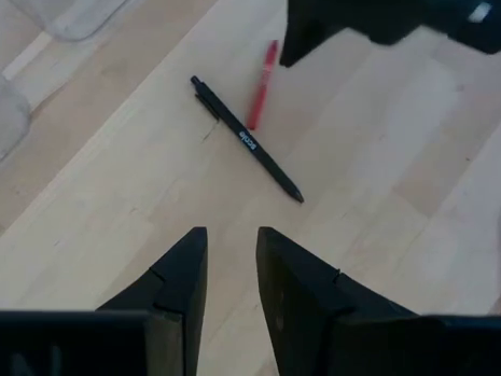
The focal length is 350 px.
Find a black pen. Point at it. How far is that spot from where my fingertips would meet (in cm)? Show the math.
Where the fingertips would meet: at (233, 246), depth ≈ 11.0 cm
Black pen: at (216, 107), depth ≈ 30.8 cm
Ahead = object depth - fingertip depth = 30.8 - 11.0 = 19.8 cm
Right of the fingertips ≈ 0.3 cm
Down from the fingertips ≈ -8.8 cm
Straight-line distance = √(ahead² + right² + down²) = √(19.8² + 0.3² + (-8.8)²) = 21.7 cm
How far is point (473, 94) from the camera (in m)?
0.337
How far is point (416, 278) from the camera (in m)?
0.315
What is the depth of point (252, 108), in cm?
31.6
